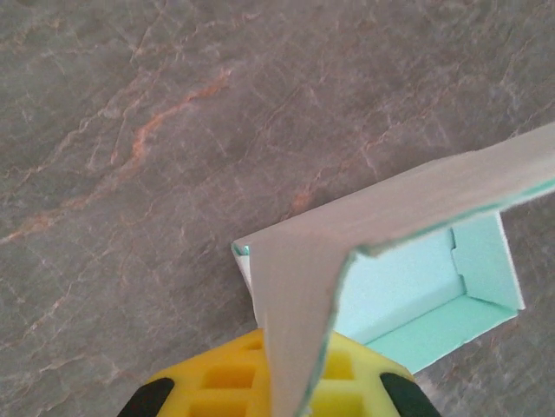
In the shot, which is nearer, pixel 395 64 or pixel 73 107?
pixel 73 107

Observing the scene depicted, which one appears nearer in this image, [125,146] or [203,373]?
[203,373]

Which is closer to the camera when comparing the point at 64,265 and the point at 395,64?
the point at 64,265

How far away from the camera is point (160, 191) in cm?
22.1

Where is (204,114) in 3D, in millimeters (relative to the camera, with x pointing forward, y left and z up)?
(233, 47, 65)

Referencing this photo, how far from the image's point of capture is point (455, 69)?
0.278m

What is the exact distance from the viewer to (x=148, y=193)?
21.9 centimetres

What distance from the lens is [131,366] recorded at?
204 mm

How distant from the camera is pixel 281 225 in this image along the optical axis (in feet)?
0.759

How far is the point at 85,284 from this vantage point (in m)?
0.205

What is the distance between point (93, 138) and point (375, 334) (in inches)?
8.88

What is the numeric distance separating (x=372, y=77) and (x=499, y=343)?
0.222m

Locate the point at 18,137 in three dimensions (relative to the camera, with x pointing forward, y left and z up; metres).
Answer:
(0.209, 0.158, 0.044)

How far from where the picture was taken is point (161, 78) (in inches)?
9.09

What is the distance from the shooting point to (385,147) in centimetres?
25.6

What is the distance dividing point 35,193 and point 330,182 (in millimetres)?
190

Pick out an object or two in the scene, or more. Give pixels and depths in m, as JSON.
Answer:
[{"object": "box", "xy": [408, 287], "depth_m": 0.237}]
